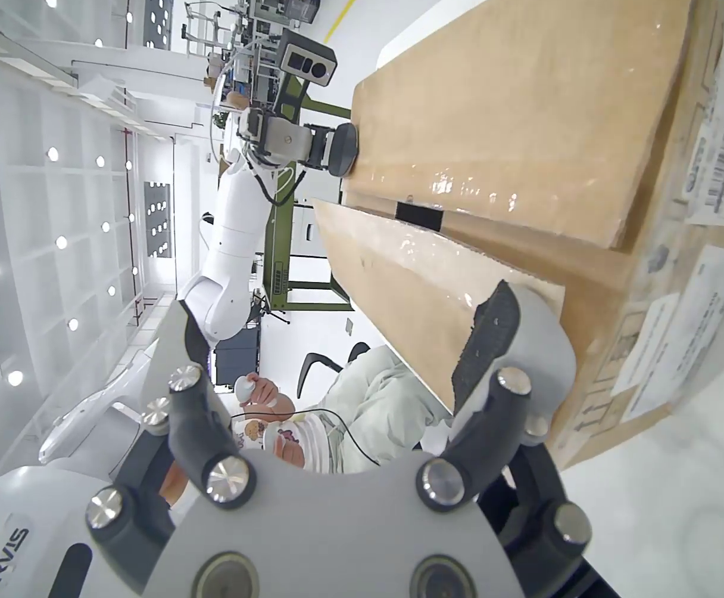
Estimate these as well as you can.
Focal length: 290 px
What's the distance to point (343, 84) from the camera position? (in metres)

2.404 m or so.

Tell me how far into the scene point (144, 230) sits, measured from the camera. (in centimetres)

It's 615.5 cm away.

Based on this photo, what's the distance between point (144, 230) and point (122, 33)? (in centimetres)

Looks like 391.3 cm.

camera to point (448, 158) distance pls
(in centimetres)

It's about 17.5 cm away.

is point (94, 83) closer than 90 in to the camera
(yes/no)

no

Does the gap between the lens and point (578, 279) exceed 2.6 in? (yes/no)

yes

